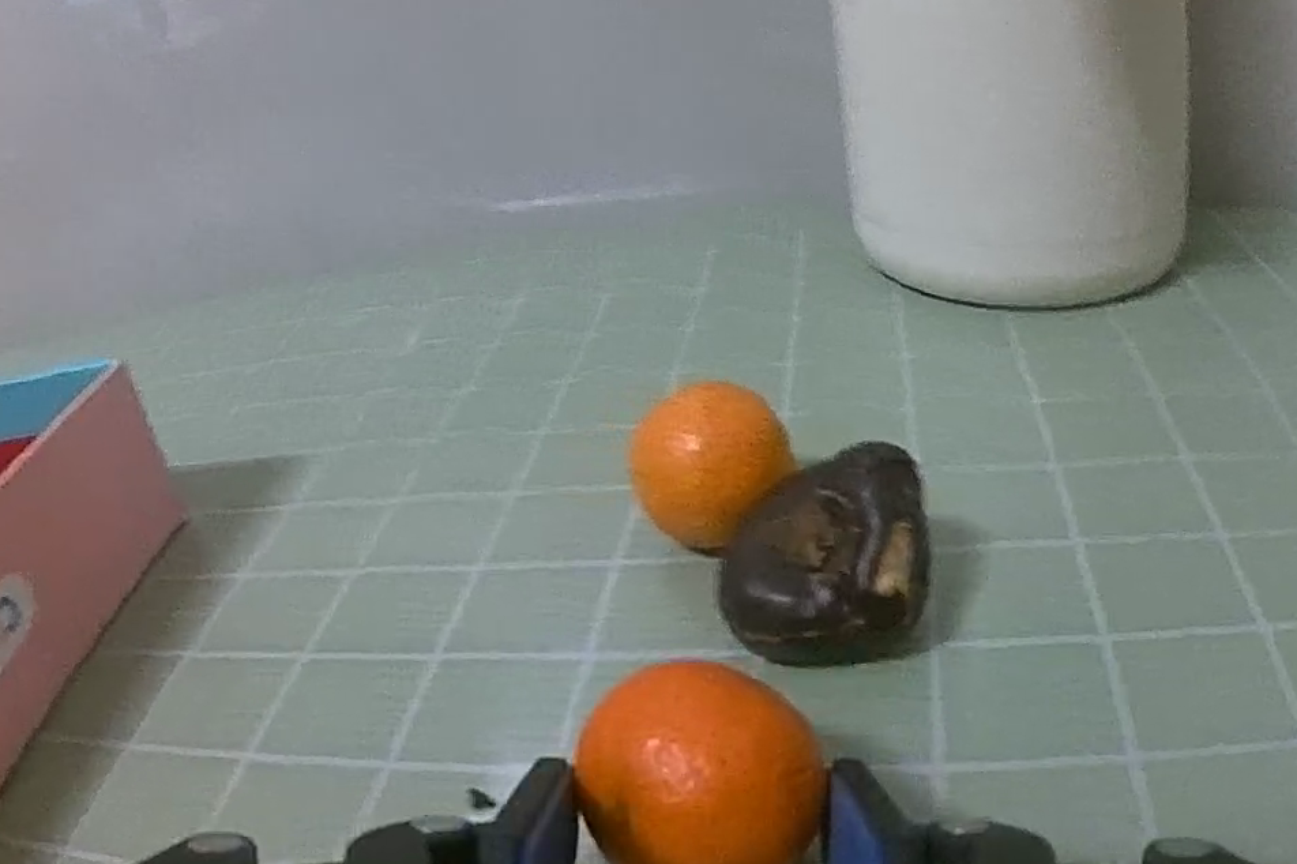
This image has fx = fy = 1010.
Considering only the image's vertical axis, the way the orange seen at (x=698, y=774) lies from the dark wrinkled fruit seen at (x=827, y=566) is down.
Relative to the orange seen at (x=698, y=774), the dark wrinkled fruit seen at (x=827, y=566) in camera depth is farther.
